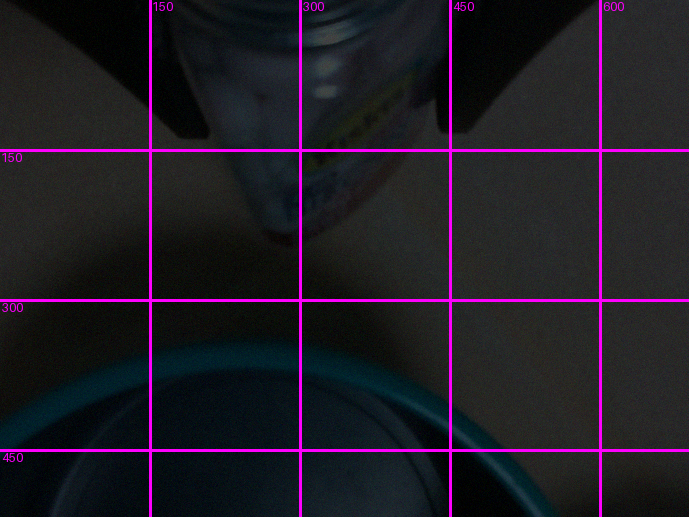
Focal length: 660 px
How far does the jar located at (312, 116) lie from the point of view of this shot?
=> 9 centimetres
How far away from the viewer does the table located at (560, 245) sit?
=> 16 centimetres
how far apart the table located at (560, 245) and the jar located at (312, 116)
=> 10 centimetres
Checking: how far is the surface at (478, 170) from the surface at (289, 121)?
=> 8 centimetres
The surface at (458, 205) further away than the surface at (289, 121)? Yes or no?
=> yes
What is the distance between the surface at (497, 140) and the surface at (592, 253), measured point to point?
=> 4 centimetres
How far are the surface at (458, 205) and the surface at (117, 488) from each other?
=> 10 centimetres
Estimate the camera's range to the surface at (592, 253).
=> 17 centimetres
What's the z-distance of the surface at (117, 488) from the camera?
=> 15 centimetres
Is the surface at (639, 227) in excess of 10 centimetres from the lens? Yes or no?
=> yes
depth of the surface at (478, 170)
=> 16 centimetres
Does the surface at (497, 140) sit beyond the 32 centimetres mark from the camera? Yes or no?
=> no
